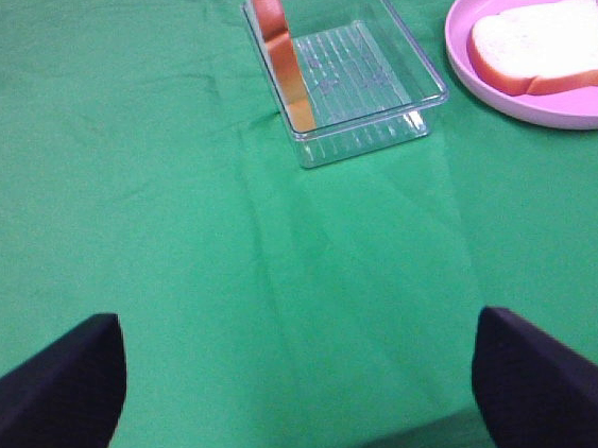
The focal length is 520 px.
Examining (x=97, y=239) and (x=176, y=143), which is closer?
(x=97, y=239)

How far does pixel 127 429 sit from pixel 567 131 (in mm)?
415

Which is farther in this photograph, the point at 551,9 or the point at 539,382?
the point at 551,9

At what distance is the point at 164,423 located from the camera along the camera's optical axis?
0.344 m

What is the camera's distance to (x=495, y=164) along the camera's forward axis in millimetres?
438

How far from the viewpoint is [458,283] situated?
1.254ft

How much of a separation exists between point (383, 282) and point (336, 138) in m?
0.126

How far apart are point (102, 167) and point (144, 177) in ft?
0.141

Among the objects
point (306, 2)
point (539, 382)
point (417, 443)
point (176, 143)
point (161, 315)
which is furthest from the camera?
point (306, 2)

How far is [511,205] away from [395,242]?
9.8 centimetres

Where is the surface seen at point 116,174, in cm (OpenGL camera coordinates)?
(-16.1, 4.4, -46.2)

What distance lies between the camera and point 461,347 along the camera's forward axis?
35.7cm

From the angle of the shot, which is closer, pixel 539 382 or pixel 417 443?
pixel 539 382

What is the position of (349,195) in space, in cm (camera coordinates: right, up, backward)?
(4.2, 2.3, -43.2)

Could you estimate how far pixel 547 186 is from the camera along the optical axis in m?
0.423

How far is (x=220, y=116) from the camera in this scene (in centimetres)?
49.2

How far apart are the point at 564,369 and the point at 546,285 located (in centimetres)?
31.6

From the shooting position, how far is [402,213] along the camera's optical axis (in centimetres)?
41.8

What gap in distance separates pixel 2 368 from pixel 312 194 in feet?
0.853

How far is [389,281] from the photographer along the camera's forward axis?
387mm

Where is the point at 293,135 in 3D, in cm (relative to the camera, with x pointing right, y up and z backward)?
(-0.4, 7.0, -40.9)

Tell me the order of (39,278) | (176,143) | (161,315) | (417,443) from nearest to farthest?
(417,443)
(161,315)
(39,278)
(176,143)

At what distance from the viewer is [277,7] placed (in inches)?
14.51
